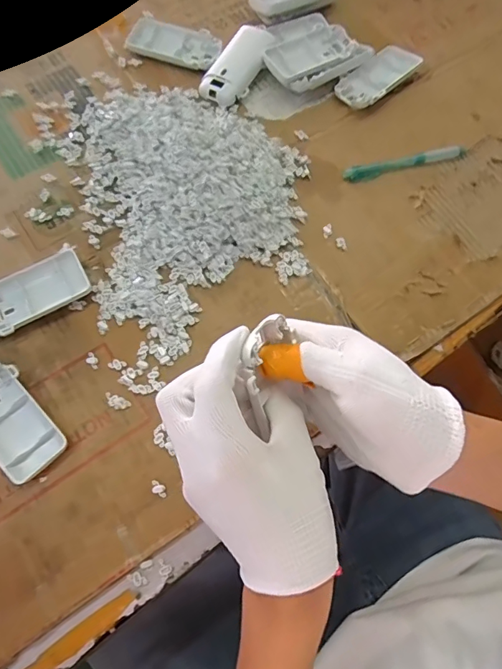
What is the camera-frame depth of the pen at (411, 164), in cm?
44.9
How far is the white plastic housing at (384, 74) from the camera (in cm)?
48.0
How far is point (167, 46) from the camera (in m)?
0.479
